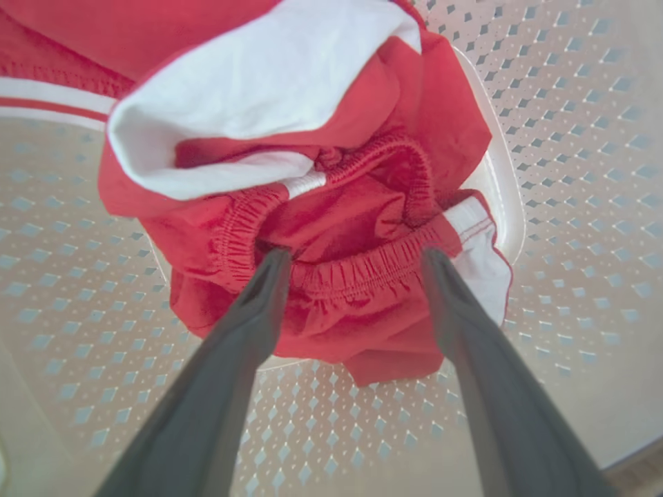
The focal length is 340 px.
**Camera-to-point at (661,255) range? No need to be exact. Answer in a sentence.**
From where the picture was taken, the point at (661,255) is about 0.14 metres away.

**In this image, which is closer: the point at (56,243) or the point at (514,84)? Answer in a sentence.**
The nearer to the camera, of the point at (56,243) and the point at (514,84), is the point at (56,243).

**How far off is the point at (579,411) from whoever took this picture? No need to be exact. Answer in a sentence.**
The point at (579,411) has a depth from the camera of 0.13 metres.

